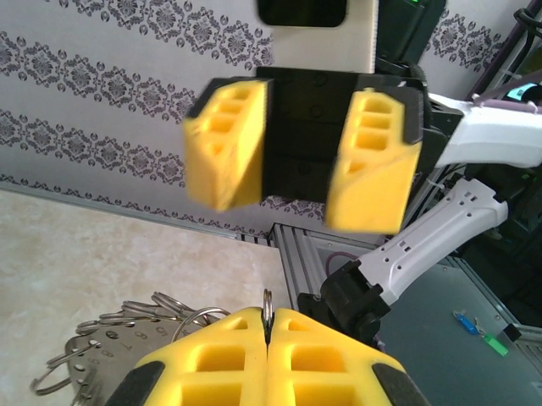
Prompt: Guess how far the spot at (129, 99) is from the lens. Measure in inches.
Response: Roughly 23.4 in.

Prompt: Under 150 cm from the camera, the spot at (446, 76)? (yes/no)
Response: Yes.

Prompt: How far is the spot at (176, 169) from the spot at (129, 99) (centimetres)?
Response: Roughly 15.8 cm.

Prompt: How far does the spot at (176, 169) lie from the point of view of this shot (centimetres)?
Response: Roughly 67.8 cm.

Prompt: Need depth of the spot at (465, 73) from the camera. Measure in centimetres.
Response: Roughly 63.5 cm.

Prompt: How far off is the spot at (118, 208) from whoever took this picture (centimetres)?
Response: Roughly 68.5 cm.

